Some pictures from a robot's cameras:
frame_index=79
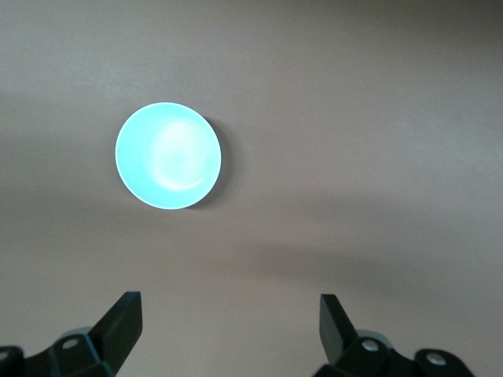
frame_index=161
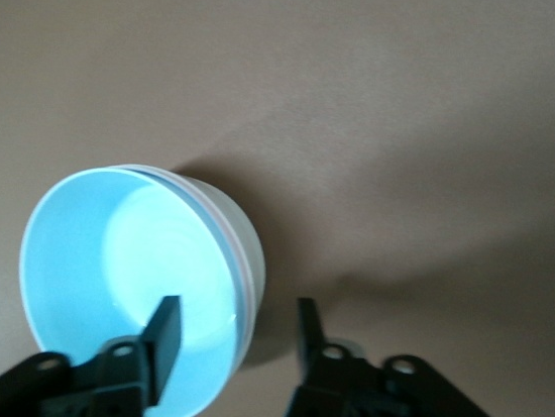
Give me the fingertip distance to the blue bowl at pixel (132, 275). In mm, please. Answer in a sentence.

Measured at the fingertips, my distance to the blue bowl at pixel (132, 275) is 97 millimetres.

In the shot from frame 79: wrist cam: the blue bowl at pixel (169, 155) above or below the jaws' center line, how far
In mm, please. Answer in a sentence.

The gripper's vertical error to the blue bowl at pixel (169, 155), expressed in its own frame, is 76 millimetres up.

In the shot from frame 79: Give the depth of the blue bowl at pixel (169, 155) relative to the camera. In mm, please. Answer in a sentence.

Looking through the camera, the blue bowl at pixel (169, 155) is about 378 millimetres away.

